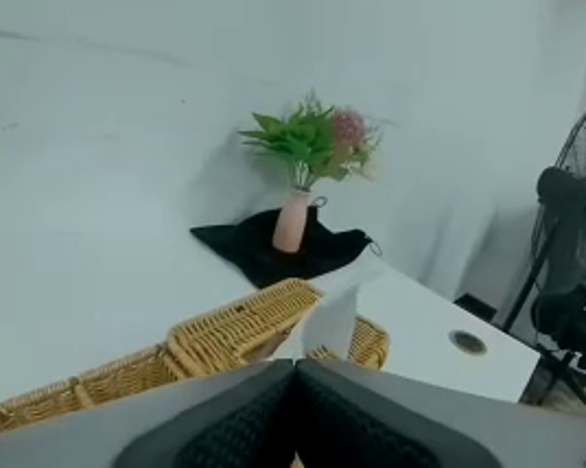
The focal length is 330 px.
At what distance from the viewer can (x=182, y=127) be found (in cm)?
53.5

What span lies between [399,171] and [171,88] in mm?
770

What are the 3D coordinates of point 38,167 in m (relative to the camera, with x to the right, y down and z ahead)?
(-0.380, -0.092, 0.411)

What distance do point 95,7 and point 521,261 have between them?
261.3 cm

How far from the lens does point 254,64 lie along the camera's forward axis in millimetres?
564

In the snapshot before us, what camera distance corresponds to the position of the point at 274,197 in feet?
2.442

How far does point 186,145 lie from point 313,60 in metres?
0.328

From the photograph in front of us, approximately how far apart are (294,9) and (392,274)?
571mm

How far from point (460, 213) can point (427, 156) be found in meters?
0.607

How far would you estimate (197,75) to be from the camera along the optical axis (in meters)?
0.508

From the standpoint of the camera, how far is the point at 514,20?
122.4 centimetres

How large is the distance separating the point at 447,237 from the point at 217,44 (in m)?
1.445

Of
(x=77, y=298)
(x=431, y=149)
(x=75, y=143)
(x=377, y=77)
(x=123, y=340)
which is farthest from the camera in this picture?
(x=431, y=149)

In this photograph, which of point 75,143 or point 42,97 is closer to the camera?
point 42,97

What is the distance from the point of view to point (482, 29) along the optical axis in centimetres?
104.7

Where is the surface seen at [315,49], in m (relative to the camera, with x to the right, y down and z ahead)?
(0.051, -0.390, 0.633)

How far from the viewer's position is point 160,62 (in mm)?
458

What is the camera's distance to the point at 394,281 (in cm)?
65.0

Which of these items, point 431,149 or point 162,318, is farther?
point 431,149

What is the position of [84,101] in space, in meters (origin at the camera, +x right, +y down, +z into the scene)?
(-0.310, -0.191, 0.414)

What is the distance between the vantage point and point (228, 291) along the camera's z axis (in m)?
0.480

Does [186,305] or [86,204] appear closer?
[186,305]

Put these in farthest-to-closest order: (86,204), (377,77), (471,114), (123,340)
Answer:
(471,114) > (377,77) > (86,204) > (123,340)
